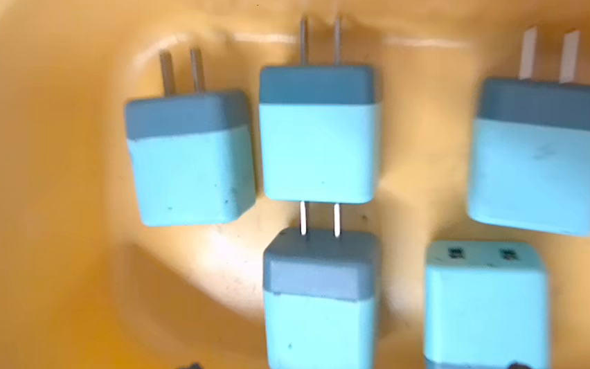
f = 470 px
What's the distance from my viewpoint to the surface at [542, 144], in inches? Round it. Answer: 5 inches
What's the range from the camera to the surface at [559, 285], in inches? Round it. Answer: 6 inches
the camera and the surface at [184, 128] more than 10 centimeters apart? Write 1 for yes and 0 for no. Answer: 1
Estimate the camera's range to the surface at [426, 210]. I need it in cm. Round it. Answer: 17 centimeters
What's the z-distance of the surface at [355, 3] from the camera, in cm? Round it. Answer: 14 centimeters
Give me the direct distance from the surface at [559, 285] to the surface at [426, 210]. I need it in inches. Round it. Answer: 2 inches
